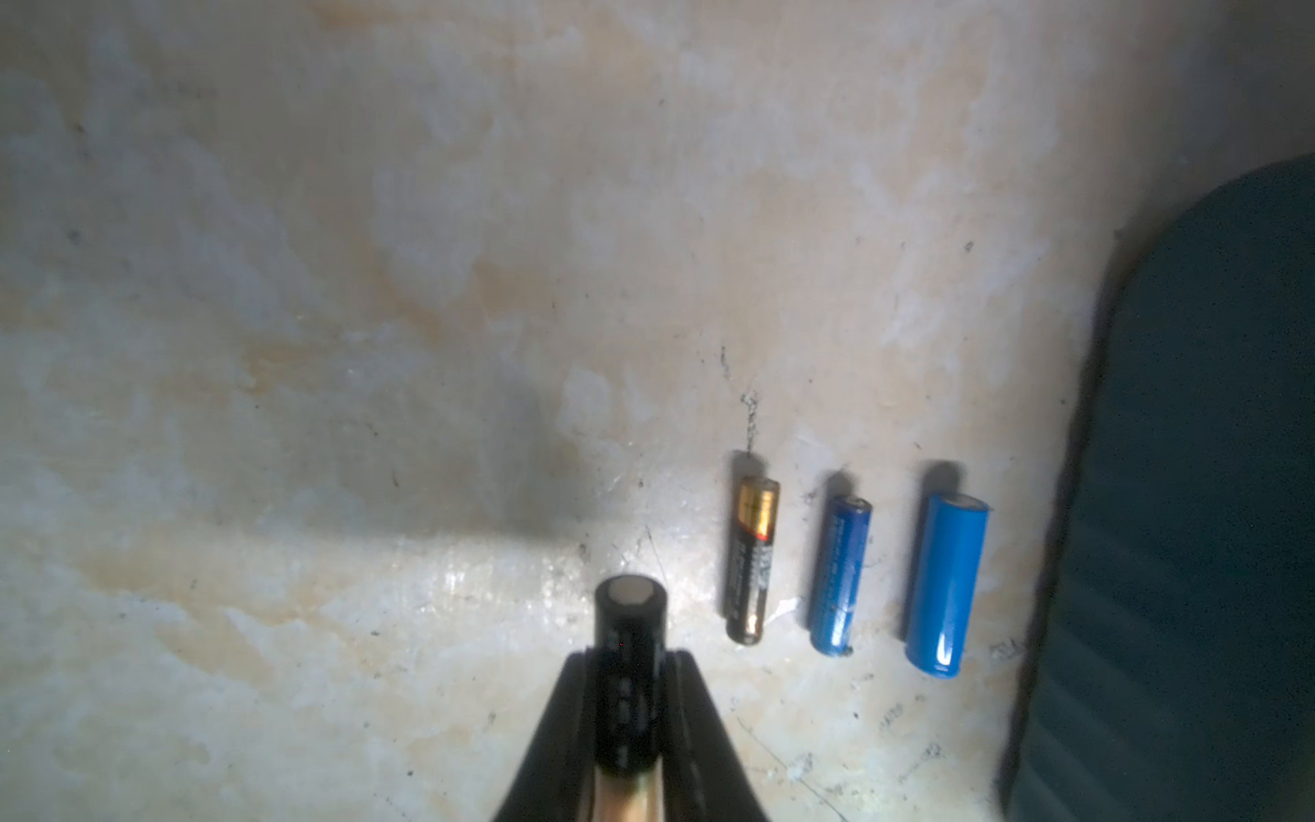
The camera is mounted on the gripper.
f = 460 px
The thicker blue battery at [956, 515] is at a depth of 12.3 centimetres.
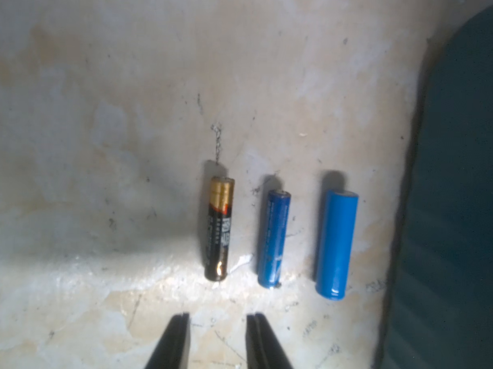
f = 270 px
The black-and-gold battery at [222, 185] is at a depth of 11.2 centimetres.
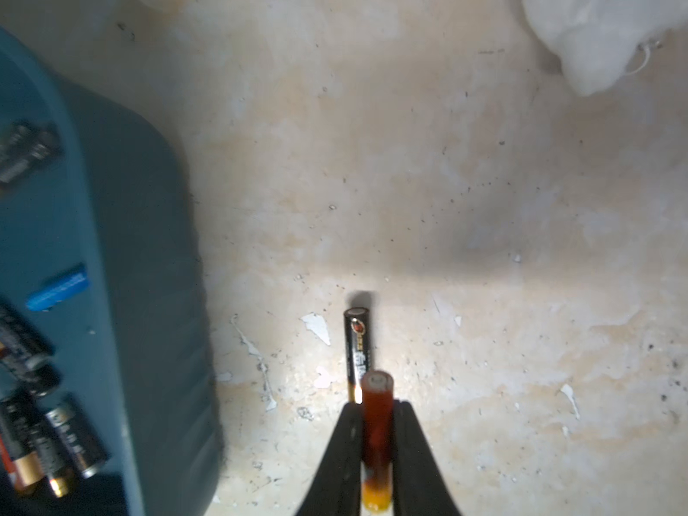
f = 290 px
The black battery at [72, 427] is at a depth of 16.8 centimetres.
